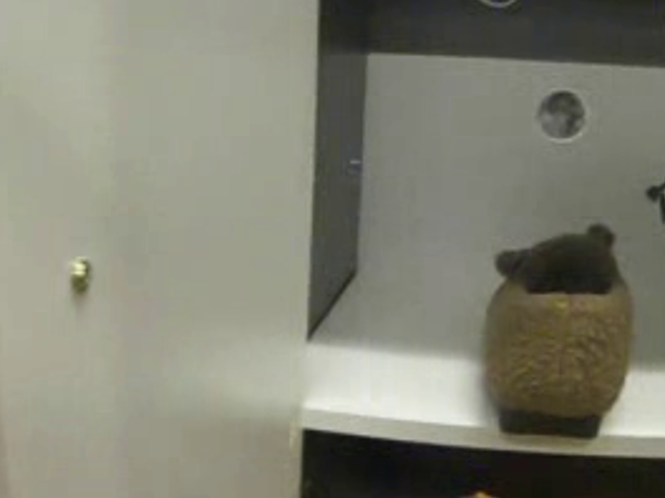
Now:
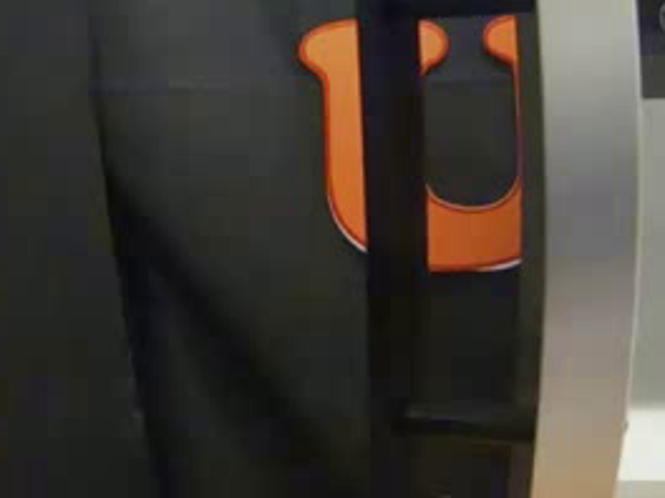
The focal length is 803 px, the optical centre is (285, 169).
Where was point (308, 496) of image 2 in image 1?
hidden
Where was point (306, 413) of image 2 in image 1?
hidden
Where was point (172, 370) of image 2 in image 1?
out of view
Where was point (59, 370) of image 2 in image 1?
out of view
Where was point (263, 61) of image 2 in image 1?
hidden
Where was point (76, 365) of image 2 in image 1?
out of view
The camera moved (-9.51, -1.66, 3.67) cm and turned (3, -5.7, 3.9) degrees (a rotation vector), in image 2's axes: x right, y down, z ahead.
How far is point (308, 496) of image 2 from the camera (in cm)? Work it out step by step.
Same point in image 1: hidden, so can't triangulate
Depth by eye ≈ 89.6 cm
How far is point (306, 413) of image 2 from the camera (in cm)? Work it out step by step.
Same point in image 1: hidden, so can't triangulate
Depth by eye ≈ 86.3 cm
